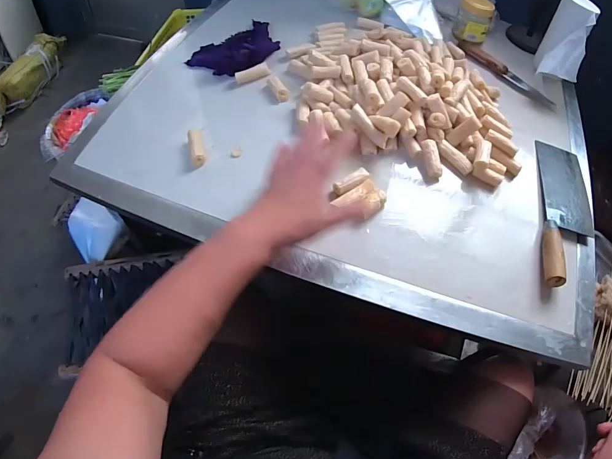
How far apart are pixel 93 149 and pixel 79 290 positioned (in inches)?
12.09

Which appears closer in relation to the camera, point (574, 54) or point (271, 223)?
point (271, 223)

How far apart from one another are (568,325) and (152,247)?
0.772 metres

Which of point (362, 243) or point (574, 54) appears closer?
point (362, 243)

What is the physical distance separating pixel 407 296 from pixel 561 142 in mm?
447

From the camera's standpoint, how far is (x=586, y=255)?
0.460m

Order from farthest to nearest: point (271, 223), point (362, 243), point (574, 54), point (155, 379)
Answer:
point (574, 54), point (362, 243), point (271, 223), point (155, 379)

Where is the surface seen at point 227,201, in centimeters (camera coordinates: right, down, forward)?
(-10.5, -3.8, 49.8)

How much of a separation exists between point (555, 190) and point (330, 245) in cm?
37.8

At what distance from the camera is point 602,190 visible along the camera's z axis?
785 mm

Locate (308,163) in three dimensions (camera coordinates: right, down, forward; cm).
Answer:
(0.2, -7.5, 42.8)

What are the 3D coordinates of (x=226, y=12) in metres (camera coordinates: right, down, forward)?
(-0.191, -0.490, 0.748)

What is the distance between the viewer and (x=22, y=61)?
1.225 m

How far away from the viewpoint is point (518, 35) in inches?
28.47

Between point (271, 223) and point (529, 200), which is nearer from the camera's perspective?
point (271, 223)

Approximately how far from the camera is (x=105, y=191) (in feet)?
1.690

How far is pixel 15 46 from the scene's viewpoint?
131.7cm

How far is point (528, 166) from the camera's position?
1.758 ft

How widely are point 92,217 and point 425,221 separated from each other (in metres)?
0.715

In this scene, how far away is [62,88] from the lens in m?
1.434

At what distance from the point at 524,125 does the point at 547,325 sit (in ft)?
1.213

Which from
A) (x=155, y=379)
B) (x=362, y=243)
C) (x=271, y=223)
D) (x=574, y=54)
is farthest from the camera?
(x=574, y=54)

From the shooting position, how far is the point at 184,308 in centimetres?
32.4
